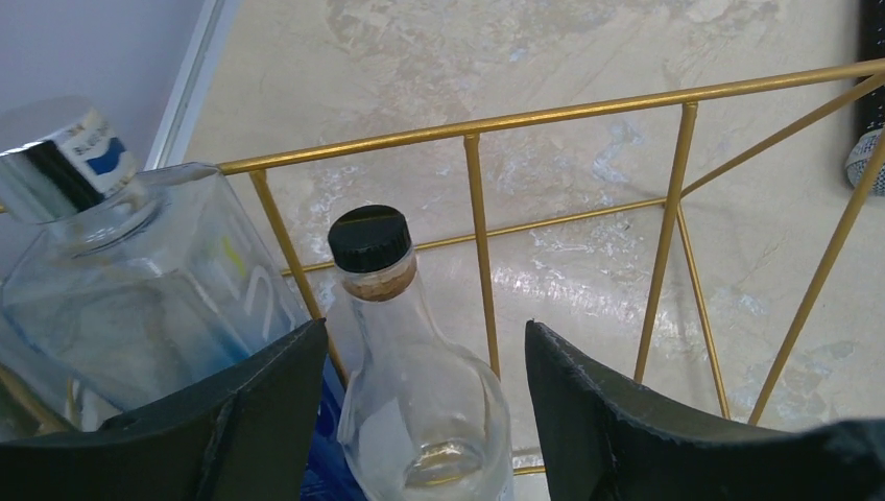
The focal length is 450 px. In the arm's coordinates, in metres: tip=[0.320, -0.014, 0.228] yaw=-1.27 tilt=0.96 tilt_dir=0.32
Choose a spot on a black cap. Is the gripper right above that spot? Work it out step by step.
Black cap: pixel (371, 240)
Spot straight below the gripper: (431, 323)
Offset right in the image: about -0.018 m
Offset up in the image: about 0.030 m
Image right, in the arm's axes = (cos(yaw), sin(yaw)) = (cos(-1.27), sin(-1.27)) = (0.296, -0.955)
Image up, in the arm's axes = (-sin(yaw), cos(yaw)) = (0.955, 0.296)
Move = offset right * image right + offset up * image up = -0.018 * (0.296, -0.955) + 0.030 * (0.955, 0.296) = (0.023, 0.026) m
Goal = tip + move = (0.320, -0.014) + (0.023, 0.026) = (0.343, 0.012) m
Distance to move = sqrt(0.023^2 + 0.026^2) = 0.035 m
Lined up (within 0.02 m)? 0.035 >= 0.02, so no
